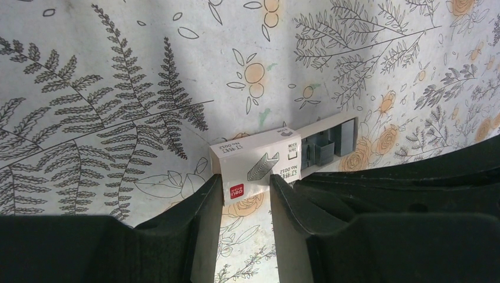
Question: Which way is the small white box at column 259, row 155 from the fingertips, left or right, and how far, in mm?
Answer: 7 millimeters right, approximately.

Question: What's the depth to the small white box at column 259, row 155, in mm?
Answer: Roughly 141 millimeters from the viewpoint.

